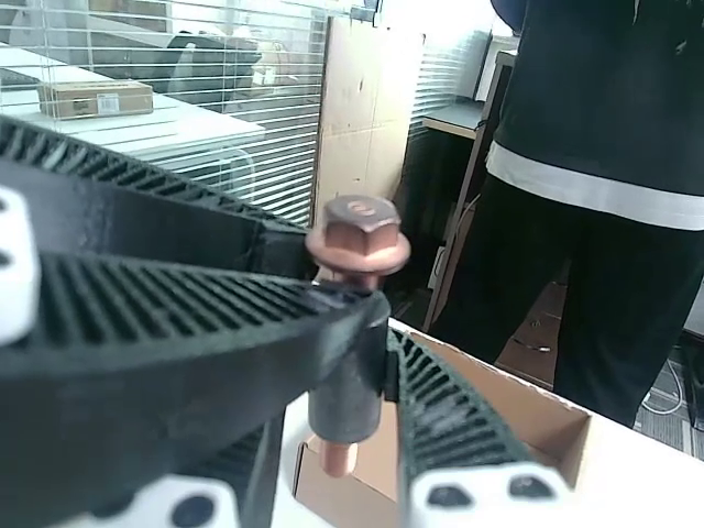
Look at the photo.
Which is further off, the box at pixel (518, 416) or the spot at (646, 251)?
The spot at (646, 251), I'd say.
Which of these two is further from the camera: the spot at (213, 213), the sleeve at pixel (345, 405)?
My answer is the sleeve at pixel (345, 405).
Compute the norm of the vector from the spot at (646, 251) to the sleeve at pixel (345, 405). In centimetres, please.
About 75.0 cm, straight-line.
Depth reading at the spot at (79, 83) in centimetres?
Looks like 69.3 cm.
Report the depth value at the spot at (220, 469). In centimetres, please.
Close to 8.1 cm.
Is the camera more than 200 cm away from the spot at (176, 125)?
no
